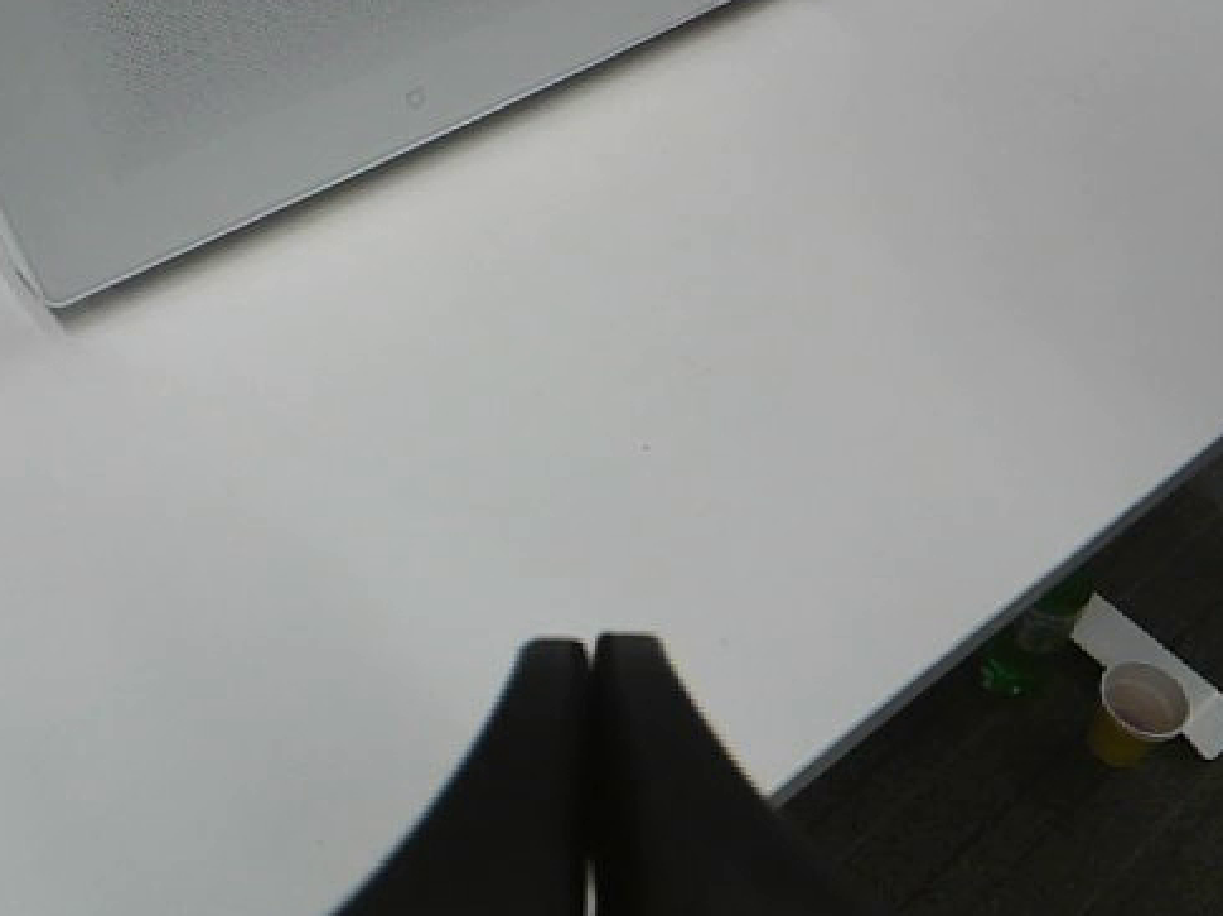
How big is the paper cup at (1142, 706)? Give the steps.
True size ≈ 9.4 cm
Edge pixels: (1128, 765), (1153, 667)
Size in the image = √((1153 - 1128)² + (765 - 667)²) = 101 px
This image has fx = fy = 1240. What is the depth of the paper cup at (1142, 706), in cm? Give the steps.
Depth = focal length × true size / size in the image = 1240 × 9.4 / 101 = 115.4 cm
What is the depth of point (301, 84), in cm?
51.1
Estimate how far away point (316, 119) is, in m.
0.526
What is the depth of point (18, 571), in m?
0.434
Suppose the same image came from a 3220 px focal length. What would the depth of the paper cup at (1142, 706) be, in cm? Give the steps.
Depth = focal length × true size / size in the image = 3220 × 9.4 / 101 = 299.7 cm
